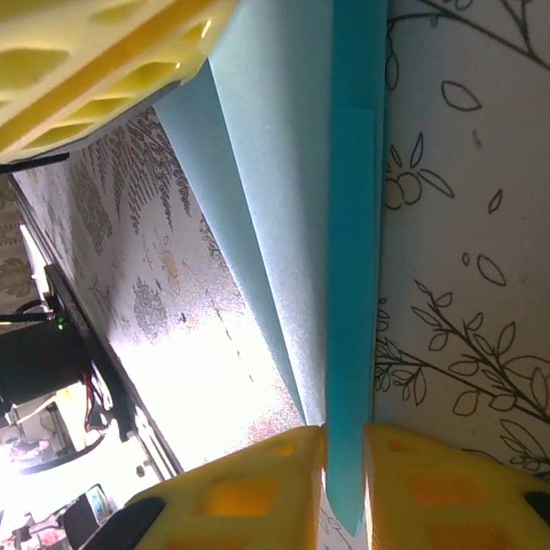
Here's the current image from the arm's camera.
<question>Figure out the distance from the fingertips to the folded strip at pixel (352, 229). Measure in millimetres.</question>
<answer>It's 47mm.</answer>
